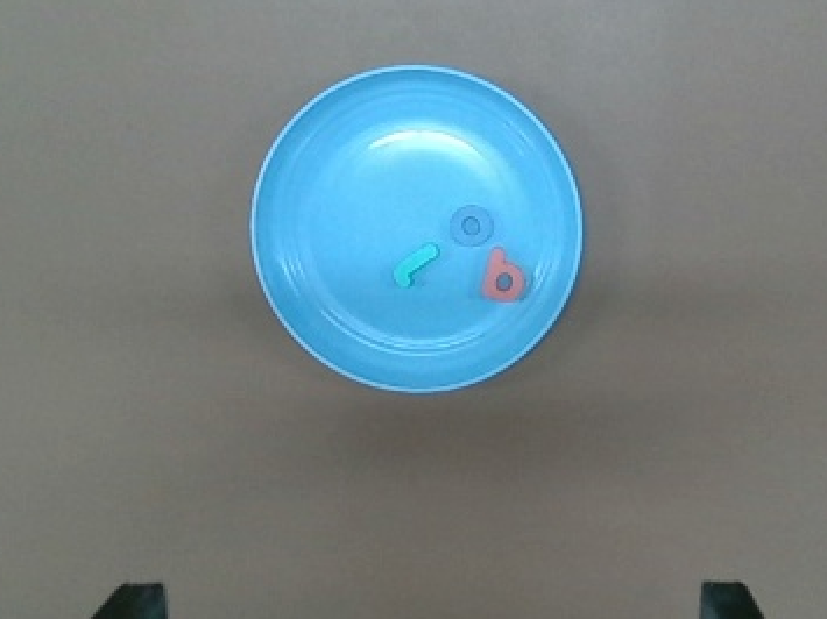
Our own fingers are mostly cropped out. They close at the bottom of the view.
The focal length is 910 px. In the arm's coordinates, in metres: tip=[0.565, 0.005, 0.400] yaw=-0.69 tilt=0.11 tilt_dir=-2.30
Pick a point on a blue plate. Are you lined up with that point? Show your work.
Blue plate: at (418, 198)
Going straight down, the gripper lands at: (480, 234)
Offset right in the picture ≈ -0.038 m
Offset up in the picture ≈ 0.022 m
Picture right, in the arm's axes = (cos(yaw), sin(yaw)) = (cos(-0.69), sin(-0.69)) = (0.771, -0.637)
Picture up, in the arm's axes = (-sin(yaw), cos(yaw)) = (0.637, 0.771)
Move = offset right × picture right + offset up × picture up = -0.038 × (0.771, -0.637) + 0.022 × (0.637, 0.771) = (-0.015, 0.041) m
Target = tip + move = (0.565, 0.005) + (-0.015, 0.041) = (0.550, 0.046) m
Distance to move = √((-0.015)² + 0.041²) = 0.044 m
Lined up (within 0.02 m)? 0.044 ≥ 0.02, so no
